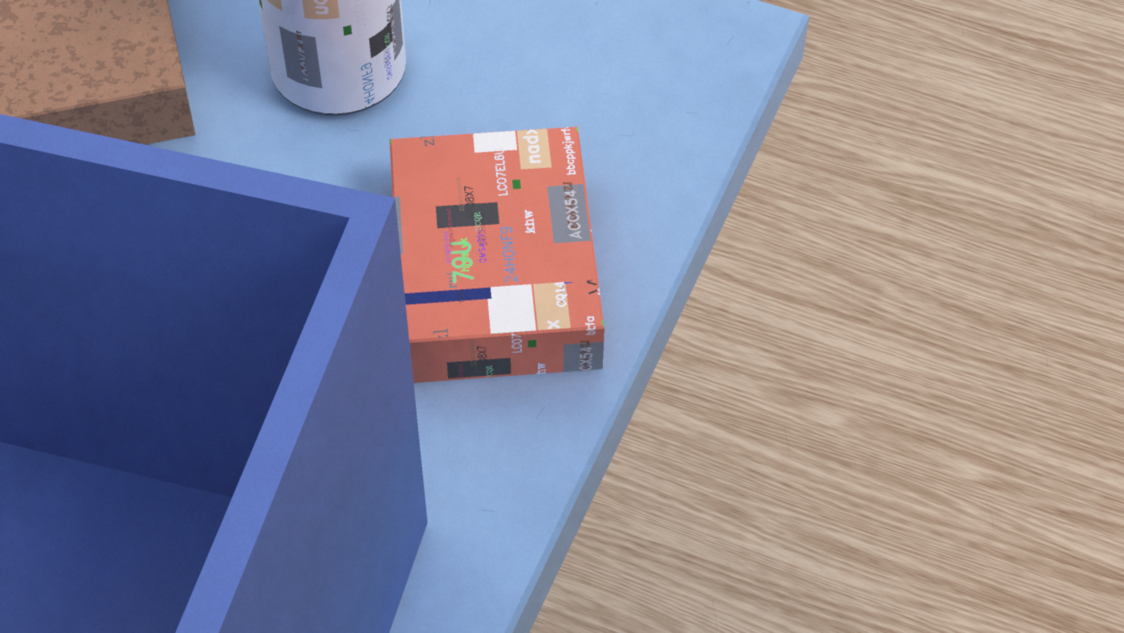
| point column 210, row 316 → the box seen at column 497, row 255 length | 6in |
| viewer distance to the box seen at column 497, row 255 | 26in |
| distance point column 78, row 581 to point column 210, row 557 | 8in |
